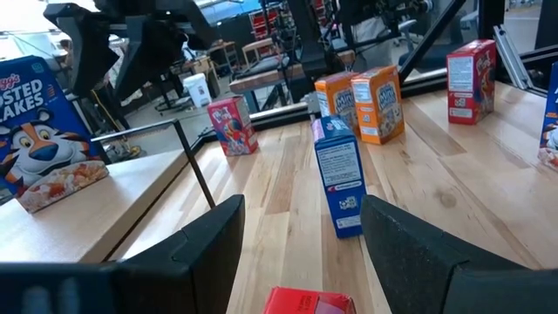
Camera-to-spot at pixel x=425, y=265 range?
Answer: 0.067 m
For my depth test, please say which of the spot at pixel x=272, y=208 and the spot at pixel x=465, y=184 is the farther object.
Answer: the spot at pixel x=272, y=208
From the spot at pixel x=272, y=208, how far is the spot at pixel x=170, y=103?
Answer: 4.606 m
So how far away from us is the spot at pixel x=170, y=103 in this picture?
Answer: 4.558 m
Next, the distance between the spot at pixel x=237, y=162 and the spot at pixel x=217, y=286.
Answer: 0.543 m
The spot at pixel x=85, y=162 to the spot at pixel x=465, y=184, how far?
Answer: 0.439 m
